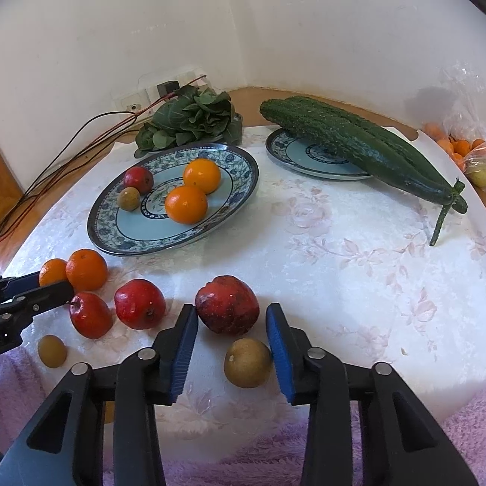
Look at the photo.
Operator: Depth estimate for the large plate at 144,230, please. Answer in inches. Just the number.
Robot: 7.6
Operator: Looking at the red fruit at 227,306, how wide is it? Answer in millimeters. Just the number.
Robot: 30
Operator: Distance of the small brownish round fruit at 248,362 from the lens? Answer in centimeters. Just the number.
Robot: 9.5
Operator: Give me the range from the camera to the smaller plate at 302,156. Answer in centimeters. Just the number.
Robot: 23.5
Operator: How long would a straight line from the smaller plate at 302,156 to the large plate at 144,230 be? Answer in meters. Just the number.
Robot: 0.184
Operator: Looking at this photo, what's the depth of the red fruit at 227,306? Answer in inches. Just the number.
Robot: 4.3
